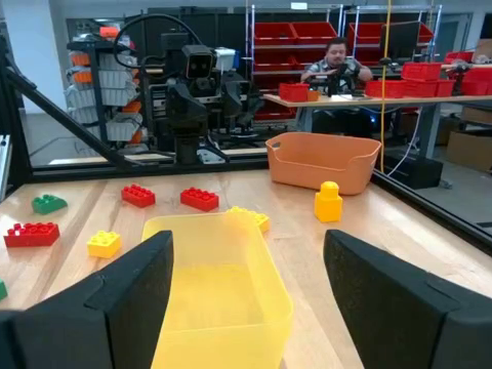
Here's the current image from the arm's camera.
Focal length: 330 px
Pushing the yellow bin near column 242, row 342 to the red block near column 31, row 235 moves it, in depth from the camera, farther
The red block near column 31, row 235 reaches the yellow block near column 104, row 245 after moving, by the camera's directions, 11.1 centimetres right, 0.8 centimetres down and 3.1 centimetres back.
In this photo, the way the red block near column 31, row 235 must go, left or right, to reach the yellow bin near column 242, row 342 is right.
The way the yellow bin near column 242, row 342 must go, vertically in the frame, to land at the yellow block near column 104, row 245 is up.
